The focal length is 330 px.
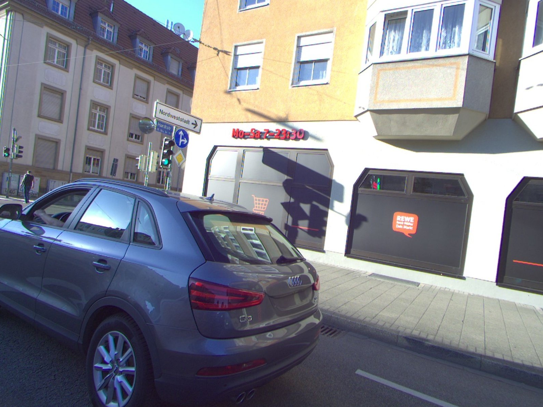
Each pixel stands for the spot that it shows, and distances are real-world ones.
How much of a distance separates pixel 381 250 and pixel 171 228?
25.2 feet

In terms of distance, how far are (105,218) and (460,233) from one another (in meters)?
7.92

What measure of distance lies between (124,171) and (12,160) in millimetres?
8747

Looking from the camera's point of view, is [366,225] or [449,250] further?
[366,225]

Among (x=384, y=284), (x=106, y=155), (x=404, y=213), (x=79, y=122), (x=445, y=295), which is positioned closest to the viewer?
(x=445, y=295)

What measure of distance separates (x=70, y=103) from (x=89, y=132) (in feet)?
7.39

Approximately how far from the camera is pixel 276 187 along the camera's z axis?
35.3 ft

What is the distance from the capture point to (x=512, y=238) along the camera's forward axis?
7537mm

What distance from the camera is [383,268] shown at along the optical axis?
8.89 m

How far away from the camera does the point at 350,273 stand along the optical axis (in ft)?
28.2

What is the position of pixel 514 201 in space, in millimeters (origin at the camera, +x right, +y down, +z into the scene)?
(5586, -50, 7564)

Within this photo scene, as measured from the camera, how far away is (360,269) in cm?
920

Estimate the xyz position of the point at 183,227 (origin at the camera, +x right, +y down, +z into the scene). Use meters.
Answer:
(-0.60, 0.16, 2.32)

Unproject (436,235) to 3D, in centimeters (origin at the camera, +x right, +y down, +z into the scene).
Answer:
(418, 77, 835)

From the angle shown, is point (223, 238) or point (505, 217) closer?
point (223, 238)

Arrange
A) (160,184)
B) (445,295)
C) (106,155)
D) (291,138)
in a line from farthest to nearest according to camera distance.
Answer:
1. (160,184)
2. (106,155)
3. (291,138)
4. (445,295)

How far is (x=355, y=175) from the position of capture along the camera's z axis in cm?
945

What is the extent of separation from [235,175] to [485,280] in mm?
7893

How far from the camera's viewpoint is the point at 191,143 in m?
12.9

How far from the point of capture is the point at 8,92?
71.6 feet

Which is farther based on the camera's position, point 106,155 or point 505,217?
point 106,155

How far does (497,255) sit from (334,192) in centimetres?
429

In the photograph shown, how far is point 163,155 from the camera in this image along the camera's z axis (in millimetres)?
31868
